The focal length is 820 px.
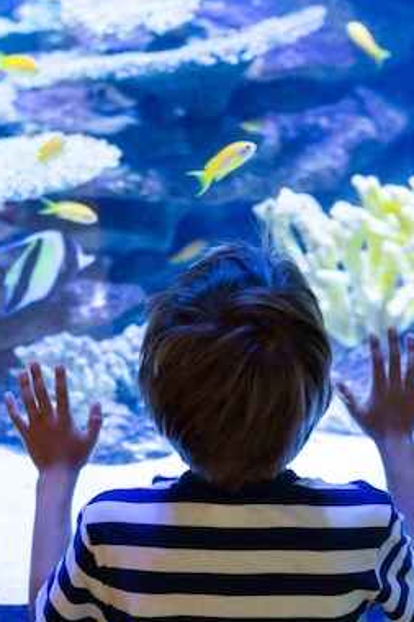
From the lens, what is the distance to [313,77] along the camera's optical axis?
20.0 ft

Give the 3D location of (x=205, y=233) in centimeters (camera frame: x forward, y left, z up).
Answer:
(554, 1, 53)

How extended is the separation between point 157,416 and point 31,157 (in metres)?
3.85

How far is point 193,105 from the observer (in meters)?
5.36

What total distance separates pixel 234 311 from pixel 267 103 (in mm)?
5023

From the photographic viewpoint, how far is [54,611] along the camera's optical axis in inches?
45.7

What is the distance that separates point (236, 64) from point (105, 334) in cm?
209

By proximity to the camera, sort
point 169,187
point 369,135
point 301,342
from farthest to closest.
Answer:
1. point 369,135
2. point 169,187
3. point 301,342

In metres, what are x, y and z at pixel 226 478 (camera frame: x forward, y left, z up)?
(1.04, -0.03, -0.21)

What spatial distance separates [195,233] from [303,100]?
1.41 m

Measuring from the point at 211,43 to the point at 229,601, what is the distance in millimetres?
4911

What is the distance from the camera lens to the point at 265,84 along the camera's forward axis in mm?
5775

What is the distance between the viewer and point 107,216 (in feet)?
16.0

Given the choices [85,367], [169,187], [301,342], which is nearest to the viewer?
[301,342]

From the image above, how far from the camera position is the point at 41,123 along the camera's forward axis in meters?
5.09

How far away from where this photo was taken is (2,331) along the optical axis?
4.38m

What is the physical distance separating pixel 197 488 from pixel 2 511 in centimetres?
216

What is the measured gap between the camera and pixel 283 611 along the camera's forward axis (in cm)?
103

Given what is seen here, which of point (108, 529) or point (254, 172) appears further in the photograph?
point (254, 172)

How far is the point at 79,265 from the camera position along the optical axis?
4.54 metres

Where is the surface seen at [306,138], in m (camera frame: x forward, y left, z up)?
(5.89, -0.73, 1.26)

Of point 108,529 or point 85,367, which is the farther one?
point 85,367

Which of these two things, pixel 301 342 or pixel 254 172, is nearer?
pixel 301 342
